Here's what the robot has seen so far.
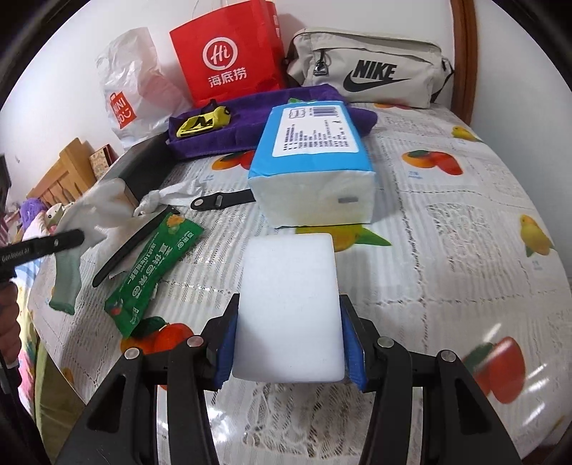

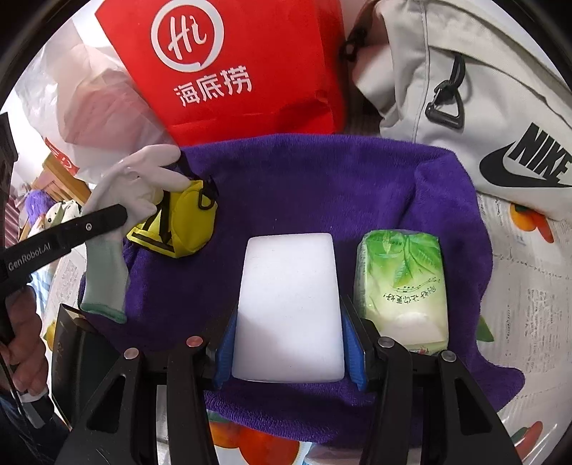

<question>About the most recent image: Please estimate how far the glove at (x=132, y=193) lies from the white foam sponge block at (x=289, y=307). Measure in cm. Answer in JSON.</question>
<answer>{"answer_cm": 15.0}</answer>
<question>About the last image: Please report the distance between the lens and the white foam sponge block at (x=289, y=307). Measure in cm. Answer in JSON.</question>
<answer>{"answer_cm": 10.3}</answer>
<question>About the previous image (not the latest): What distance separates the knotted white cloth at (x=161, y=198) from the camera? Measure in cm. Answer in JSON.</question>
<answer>{"answer_cm": 23.7}</answer>
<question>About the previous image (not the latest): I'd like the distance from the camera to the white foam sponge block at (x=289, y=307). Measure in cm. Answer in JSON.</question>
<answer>{"answer_cm": 10.2}</answer>
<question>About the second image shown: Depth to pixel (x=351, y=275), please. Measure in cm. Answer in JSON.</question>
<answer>{"answer_cm": 14.2}</answer>
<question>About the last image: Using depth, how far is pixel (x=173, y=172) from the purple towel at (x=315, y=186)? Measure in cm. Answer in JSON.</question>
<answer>{"answer_cm": 12.3}</answer>
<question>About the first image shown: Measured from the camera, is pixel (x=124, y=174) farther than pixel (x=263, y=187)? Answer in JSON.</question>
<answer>{"answer": true}</answer>
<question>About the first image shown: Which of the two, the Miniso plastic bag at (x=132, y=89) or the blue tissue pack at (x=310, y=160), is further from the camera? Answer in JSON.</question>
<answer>{"answer": "Miniso plastic bag"}</answer>
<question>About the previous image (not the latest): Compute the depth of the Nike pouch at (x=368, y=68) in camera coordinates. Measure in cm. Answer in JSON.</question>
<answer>{"answer_cm": 31.4}</answer>
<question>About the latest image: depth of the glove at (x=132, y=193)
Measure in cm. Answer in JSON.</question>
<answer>{"answer_cm": 14.0}</answer>
